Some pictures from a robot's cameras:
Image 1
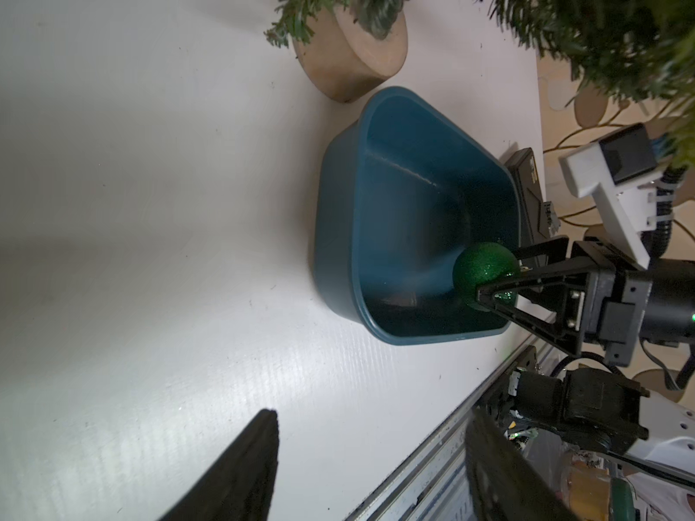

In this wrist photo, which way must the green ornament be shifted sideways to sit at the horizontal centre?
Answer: left
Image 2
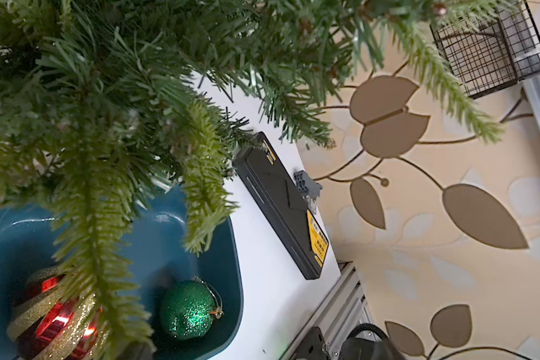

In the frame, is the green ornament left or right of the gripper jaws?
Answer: left
